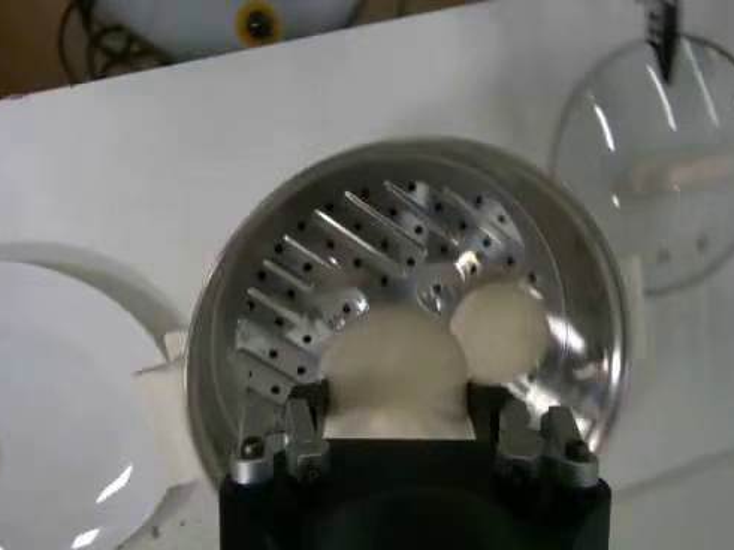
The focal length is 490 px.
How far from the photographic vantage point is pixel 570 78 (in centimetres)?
52.0

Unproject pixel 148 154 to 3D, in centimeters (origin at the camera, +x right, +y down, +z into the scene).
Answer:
(-20.7, -11.4, 46.7)

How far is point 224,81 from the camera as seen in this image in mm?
469

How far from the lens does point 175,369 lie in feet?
0.997

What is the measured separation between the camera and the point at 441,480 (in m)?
0.145

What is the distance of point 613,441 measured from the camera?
0.606 meters

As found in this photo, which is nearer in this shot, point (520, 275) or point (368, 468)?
point (368, 468)

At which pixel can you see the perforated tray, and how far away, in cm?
[341,262], 36.1 cm

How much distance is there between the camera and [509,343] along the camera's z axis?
0.350 meters

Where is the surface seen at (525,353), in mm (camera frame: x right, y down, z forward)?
(115, 57, 353)

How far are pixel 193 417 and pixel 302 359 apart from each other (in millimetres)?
98

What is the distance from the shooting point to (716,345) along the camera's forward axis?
60.7cm

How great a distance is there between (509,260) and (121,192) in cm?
36.2

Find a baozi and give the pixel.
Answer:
(399,357)

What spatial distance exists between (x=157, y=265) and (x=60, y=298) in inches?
3.50

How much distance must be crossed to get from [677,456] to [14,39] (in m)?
1.422

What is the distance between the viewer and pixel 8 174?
0.450 meters

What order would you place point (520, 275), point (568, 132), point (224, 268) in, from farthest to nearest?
point (568, 132) > point (520, 275) > point (224, 268)

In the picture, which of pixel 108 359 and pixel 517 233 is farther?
pixel 108 359
